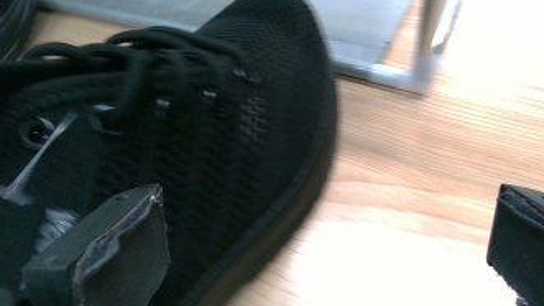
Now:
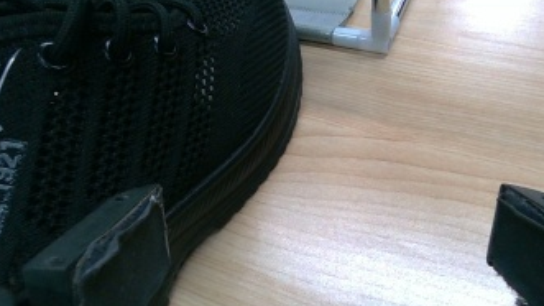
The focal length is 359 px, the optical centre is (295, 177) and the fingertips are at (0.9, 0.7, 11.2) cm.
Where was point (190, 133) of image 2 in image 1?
[237, 190]
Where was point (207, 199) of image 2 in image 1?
[247, 255]
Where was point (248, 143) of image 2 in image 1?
[287, 194]
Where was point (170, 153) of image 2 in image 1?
[217, 213]
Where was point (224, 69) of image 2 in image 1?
[270, 119]
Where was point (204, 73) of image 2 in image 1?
[251, 124]
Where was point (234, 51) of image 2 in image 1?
[280, 99]
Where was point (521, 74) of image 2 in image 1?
out of view
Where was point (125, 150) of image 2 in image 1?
[177, 216]
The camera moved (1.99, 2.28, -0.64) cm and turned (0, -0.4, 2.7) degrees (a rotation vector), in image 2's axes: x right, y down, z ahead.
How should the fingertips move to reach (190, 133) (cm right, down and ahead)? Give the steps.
Match in image 1: (237, 190)
Lens distortion: small
Without the rotation = (237, 190) rotated by (0, 0.4, -2.7) degrees = (240, 193)
Shift in y = 193 − 133 = 60 px
Pixels from centre = 193 − 177 = 16 px
Depth = (focal length × move down − pixels from centre × move ahead) / shift = (359 × 2.28 − 16 × (-0.64)) / 60 = (818.52 − (-10.24)) / 60 = 828.76 / 60 = 13.8 cm
Right of the camera = (x − centre x) × depth / focal length = (190 − 295) × 13.8 / 359 = -4.0 cm
Down from the camera = (y − centre y) × depth / focal length = (133 − 177) × 13.8 / 359 = -1.7 cm
Offset = (right, down, depth) − fingertips = (-4.0, -1.7, 13.8) − (0.9, 0.7, 11.2) = (-4.9, -2.4, 2.6) cm
If I closed now, would that point be between the fingertips? no
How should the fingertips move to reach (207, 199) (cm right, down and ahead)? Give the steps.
Match in image 1: (247, 255)
Lens distortion: small
Without the rotation = (247, 255) rotated by (0, 0.4, -2.7) degrees = (253, 257)
Shift in y = 257 − 199 = 58 px
Pixels from centre = 257 − 177 = 80 px
Depth = (focal length × move down − pixels from centre × move ahead) / shift = (359 × 2.28 − 80 × (-0.64)) / 58 = (818.52 − (-51.2)) / 58 = 869.72 / 58 = 15.0 cm
Right of the camera = (x − centre x) × depth / focal length = (207 − 295) × 15.0 / 359 = -3.7 cm
Down from the camera = (y − centre y) × depth / focal length = (199 − 177) × 15.0 / 359 = 0.9 cm
Offset = (right, down, depth) − fingertips = (-3.7, 0.9, 15.0) − (0.9, 0.7, 11.2) = (-4.6, 0.2, 3.8) cm
If I closed now, would that point be between the fingertips? no
